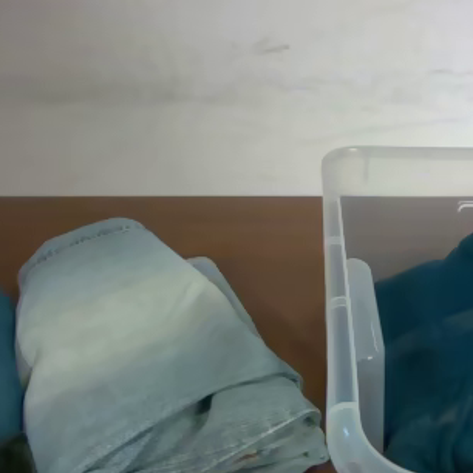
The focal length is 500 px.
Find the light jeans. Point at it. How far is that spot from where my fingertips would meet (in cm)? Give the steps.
Where the fingertips would meet: pixel (278, 457), depth ≈ 9.5 cm
Light jeans: pixel (173, 418), depth ≈ 26.0 cm
Forward = object depth - fingertip depth = 26.0 - 9.5 = 16.5 cm
Right of the fingertips ≈ -5.6 cm
Down from the fingertips ≈ 3.8 cm
Distance = √(forward² + right² + down²) = √(16.5² + (-5.6)² + 3.8²) = 17.8 cm
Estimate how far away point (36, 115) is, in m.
0.583
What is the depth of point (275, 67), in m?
0.547
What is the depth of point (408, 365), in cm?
28.4
